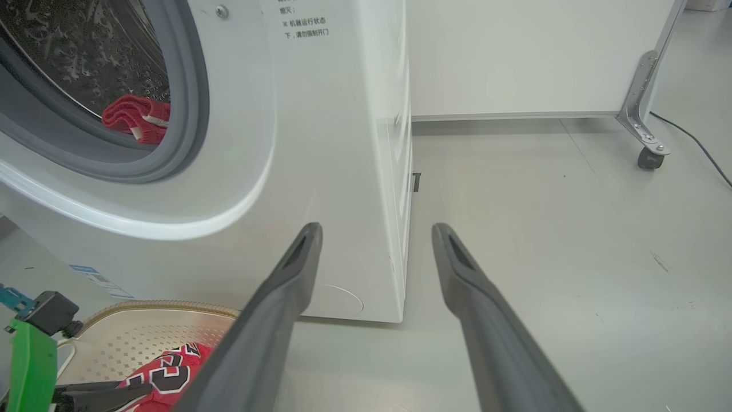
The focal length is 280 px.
**Question:** How far is the point at (x=254, y=157) from where the picture was taken? Give it in centimetres. Tell me briefly.
**Answer:** 25.1 cm from the camera.

**Question:** Give me the range from the camera to the point at (x=327, y=138). Give it in centimetres. Tell me briefly.
**Answer:** About 21.4 cm.

**Question:** Is the point at (x=629, y=135) at less than 50 cm from the camera? (Y/N)
**Answer:** N.

**Question:** distance from the point at (x=559, y=346) to the point at (x=132, y=255)? Give it in centimetres. Tell me briefly.
**Answer:** About 60.6 cm.

**Question:** Please tell me whether the point at (x=559, y=346) or the point at (x=434, y=130) is farther from the camera. Tell me briefly.
**Answer:** Looks like the point at (x=434, y=130).

**Question:** The point at (x=293, y=209) and the point at (x=132, y=255): which one is nearer to the camera? Tell me briefly.
**Answer:** The point at (x=293, y=209), I think.

**Question:** What's the 3D distance the point at (x=629, y=135) to the point at (x=327, y=138)? Give it in centimetres. Tell me briefly.
**Answer:** Somewhere around 91.7 cm.

